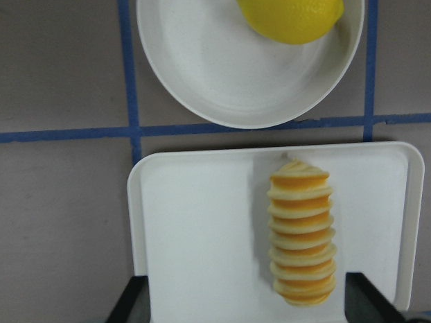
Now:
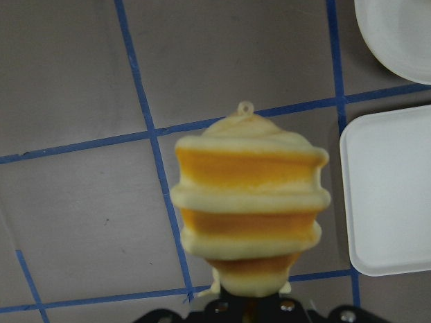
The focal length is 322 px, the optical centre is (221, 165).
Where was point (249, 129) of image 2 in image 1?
moved
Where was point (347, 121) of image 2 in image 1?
[142, 156]
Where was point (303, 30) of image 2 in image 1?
[89, 41]
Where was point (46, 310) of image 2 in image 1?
out of view
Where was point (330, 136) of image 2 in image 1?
[122, 172]
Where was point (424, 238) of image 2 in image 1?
[231, 303]
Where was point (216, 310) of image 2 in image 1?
on the gripper
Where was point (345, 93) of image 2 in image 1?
[140, 124]
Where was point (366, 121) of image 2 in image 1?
[165, 160]
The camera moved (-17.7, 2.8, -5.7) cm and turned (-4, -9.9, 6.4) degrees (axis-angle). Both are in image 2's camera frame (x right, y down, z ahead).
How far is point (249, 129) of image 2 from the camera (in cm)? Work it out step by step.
Match in image 1: it moved, so can't triangulate
Estimated depth ≈ 11.6 cm
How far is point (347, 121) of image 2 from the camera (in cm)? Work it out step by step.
Match in image 1: (142, 156)
Lens distortion: small
With the camera's turn undone = (142, 156) rotated by (4, 9.9, -6.4) degrees = (197, 140)
Parallax in x = 197 − 347 = -150 px
Pixels from centre = 197 − 221 = -24 px
Depth = (focal length × move right − pixels from centre × move ahead) ÷ parallax = (322 × (-17.7) − (-24) × (-5.7)) ÷ (-150) = (-5699.4 − 136.8) ÷ (-150) = -5836.2 ÷ (-150) = 38.9 cm
